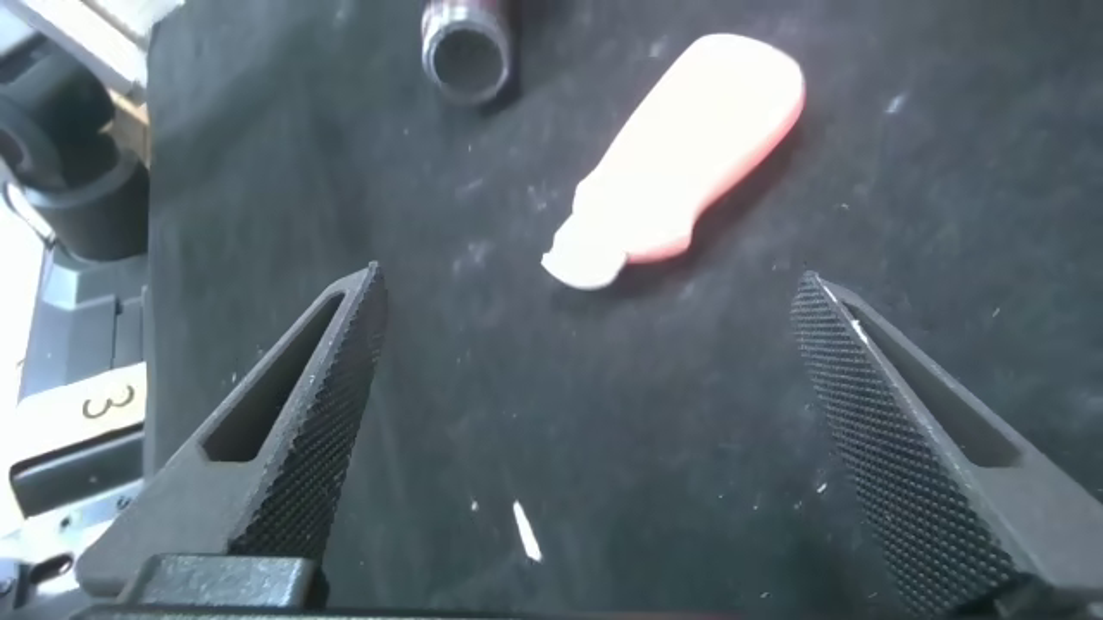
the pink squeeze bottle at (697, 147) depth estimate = 216 mm.
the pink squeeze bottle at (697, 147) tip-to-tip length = 120 mm.
